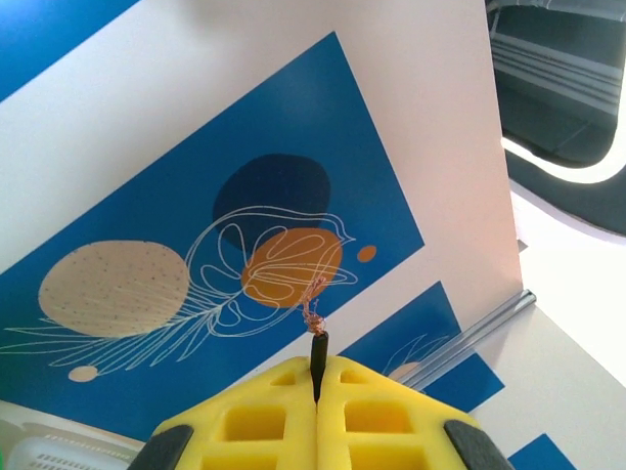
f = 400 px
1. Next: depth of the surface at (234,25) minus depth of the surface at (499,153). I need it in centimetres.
-27.0cm
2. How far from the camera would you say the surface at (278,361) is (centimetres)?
74.1cm
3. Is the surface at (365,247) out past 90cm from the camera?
no
